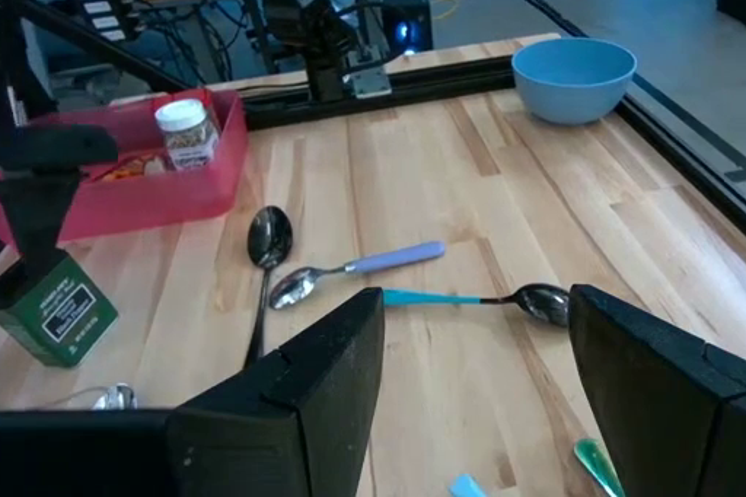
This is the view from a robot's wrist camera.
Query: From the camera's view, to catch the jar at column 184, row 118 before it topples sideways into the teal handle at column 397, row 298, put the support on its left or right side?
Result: right
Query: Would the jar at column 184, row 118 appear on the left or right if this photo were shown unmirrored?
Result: left
